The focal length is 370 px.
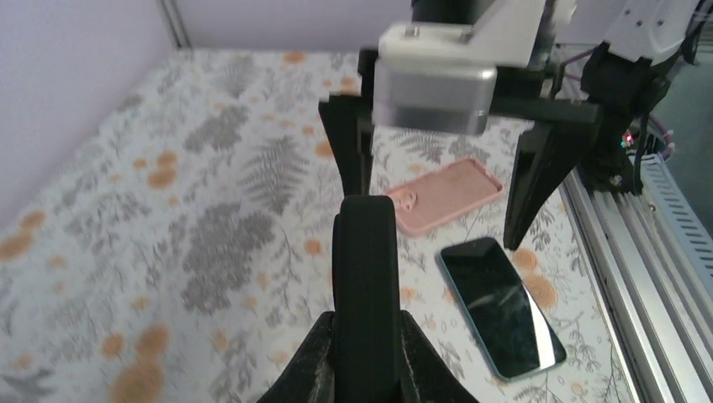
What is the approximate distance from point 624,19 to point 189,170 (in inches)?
22.56

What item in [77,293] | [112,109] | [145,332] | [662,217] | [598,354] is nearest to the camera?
[598,354]

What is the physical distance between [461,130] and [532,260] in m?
0.336

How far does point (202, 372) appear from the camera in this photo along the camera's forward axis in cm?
33.7

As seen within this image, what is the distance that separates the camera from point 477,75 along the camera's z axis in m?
0.119

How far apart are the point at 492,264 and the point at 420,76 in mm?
320

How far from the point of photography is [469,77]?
12.0cm

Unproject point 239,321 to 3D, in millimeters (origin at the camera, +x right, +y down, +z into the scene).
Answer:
(-121, 123, 370)

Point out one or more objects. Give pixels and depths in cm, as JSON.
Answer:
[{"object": "phone screen", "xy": [500, 306], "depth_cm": 36.7}, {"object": "matte black phone case", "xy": [364, 285], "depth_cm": 7.2}]

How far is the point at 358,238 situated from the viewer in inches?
2.99

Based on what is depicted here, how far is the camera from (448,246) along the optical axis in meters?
0.414

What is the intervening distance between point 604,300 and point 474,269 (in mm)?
135

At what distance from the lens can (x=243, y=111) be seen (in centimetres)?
61.1

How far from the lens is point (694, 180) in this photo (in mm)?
481

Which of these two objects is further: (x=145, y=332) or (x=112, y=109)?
(x=112, y=109)

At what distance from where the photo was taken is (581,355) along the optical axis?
0.340m

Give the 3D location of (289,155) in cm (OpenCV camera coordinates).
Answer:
(-10.0, -6.6, 53.4)

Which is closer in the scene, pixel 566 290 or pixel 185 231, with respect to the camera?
pixel 566 290
